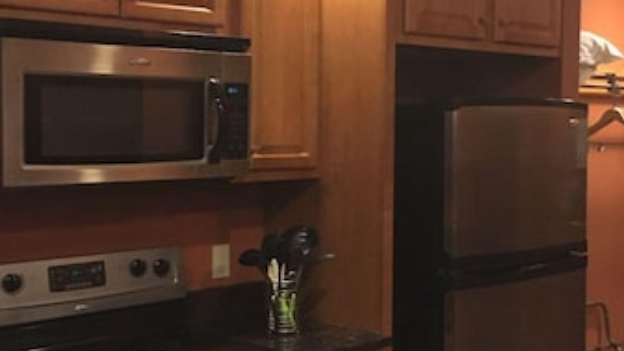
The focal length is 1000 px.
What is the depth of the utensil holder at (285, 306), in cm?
312.5
